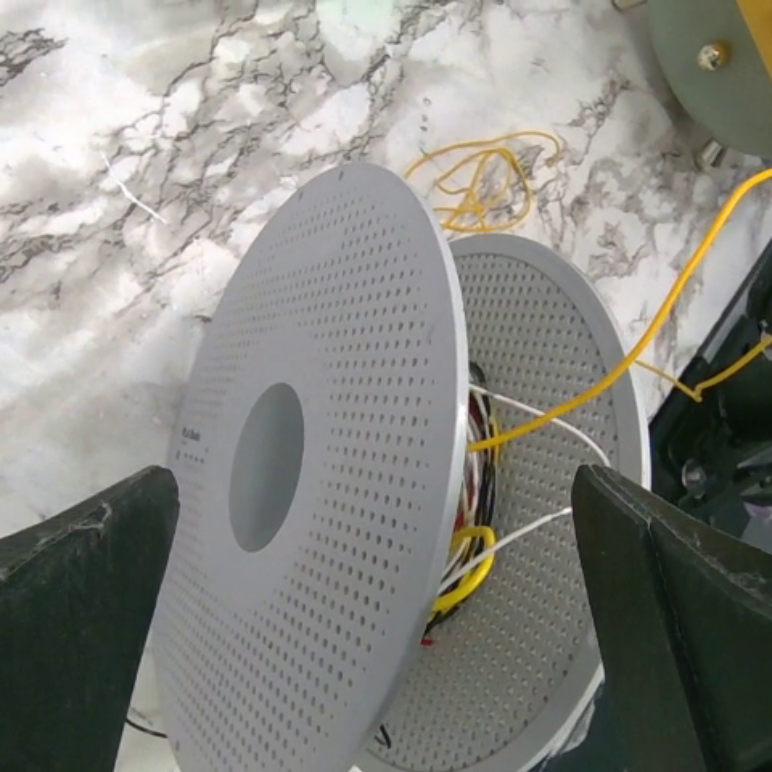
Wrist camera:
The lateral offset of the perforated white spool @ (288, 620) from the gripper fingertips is 25 millimetres left.
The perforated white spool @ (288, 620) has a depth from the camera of 183 millimetres.
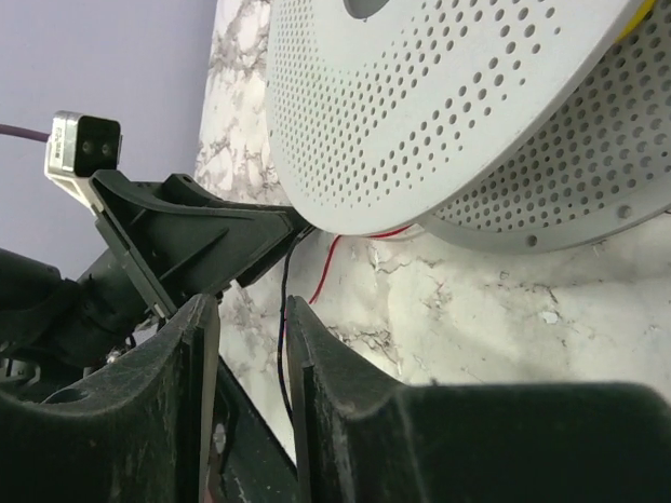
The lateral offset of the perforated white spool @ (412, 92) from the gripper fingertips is 44 millimetres right.
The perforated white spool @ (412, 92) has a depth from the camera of 125 millimetres.
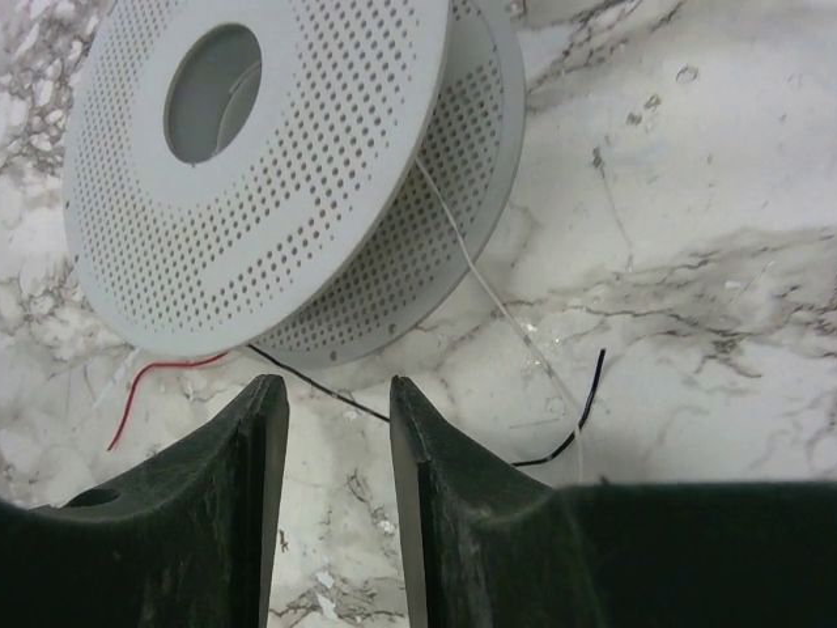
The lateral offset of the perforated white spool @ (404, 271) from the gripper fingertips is 25 millimetres right.
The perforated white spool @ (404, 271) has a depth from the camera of 228 millimetres.
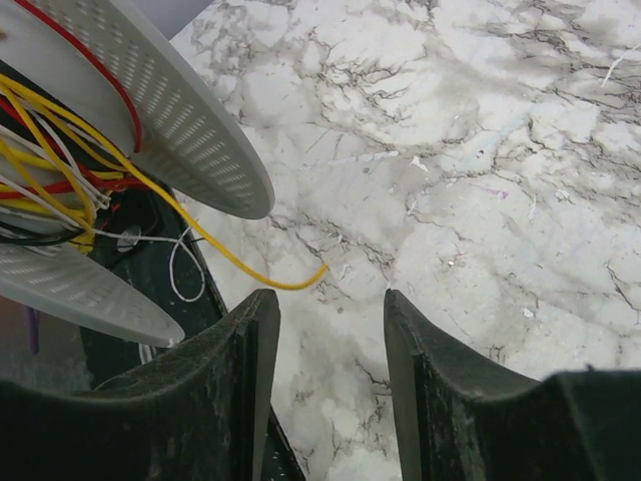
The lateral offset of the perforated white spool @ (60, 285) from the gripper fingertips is 88 millimetres left.
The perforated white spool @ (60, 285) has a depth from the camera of 141 millimetres.
